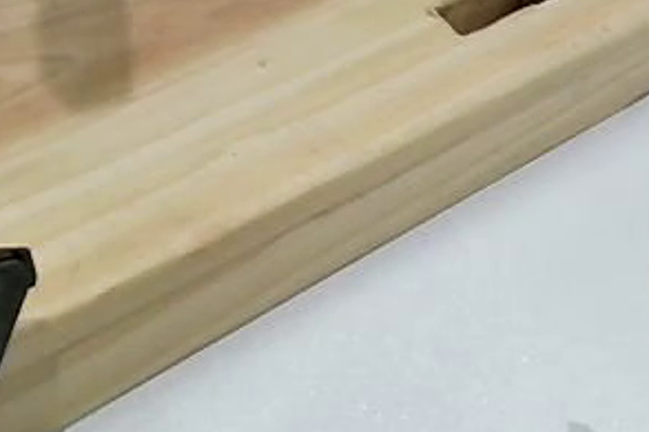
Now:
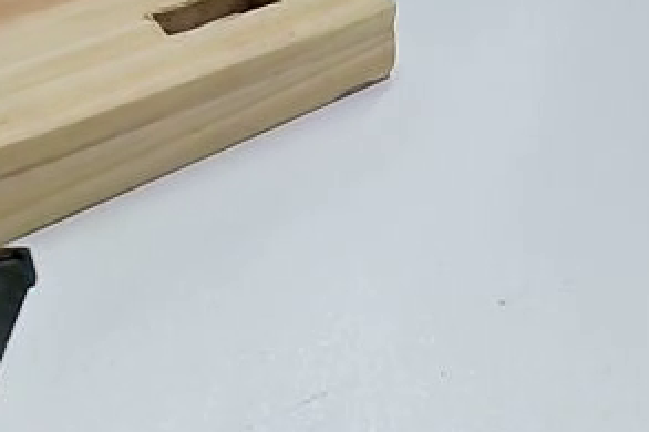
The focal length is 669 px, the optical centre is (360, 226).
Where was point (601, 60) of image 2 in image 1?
out of view
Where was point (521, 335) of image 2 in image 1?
out of view
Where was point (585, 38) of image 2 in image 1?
out of view
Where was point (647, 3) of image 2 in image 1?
out of view
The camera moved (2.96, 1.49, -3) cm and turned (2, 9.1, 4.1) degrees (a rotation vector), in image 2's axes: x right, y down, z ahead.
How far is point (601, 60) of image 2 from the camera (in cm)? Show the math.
Match in image 1: out of view, so can't triangulate
Estimated depth ≈ 23.2 cm
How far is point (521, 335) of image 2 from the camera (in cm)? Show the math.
Match in image 1: out of view, so can't triangulate
Estimated depth ≈ 15.2 cm
